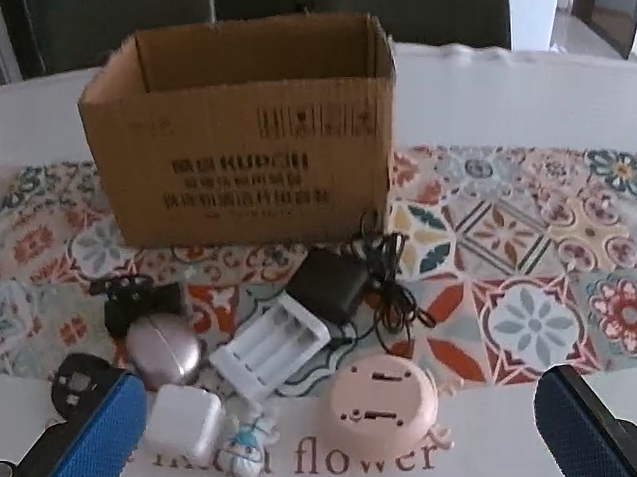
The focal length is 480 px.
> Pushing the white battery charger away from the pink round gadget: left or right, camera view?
Left
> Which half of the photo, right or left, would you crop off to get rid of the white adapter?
Left
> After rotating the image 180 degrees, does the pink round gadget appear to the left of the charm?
Yes
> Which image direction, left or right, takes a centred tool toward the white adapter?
Left
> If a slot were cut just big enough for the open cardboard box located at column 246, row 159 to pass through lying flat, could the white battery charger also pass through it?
Yes
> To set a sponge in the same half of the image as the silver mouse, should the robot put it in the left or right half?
Left
